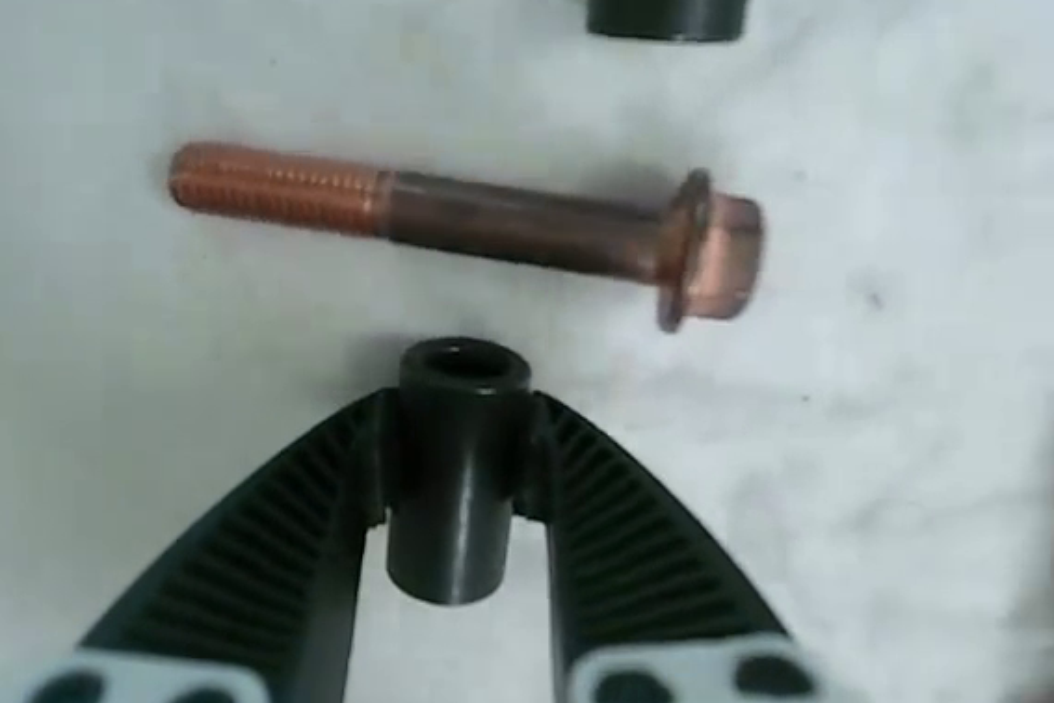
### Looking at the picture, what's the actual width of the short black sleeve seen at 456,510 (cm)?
Approximately 1.9 cm.

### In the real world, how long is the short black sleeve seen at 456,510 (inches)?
Approximately 1.6 in.

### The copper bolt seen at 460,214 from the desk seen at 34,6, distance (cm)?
Approximately 7.0 cm.

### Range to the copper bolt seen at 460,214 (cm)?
Approximately 12.4 cm.

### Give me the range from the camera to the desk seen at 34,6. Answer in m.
Approximately 0.124 m.

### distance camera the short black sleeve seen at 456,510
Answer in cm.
Approximately 12.5 cm.

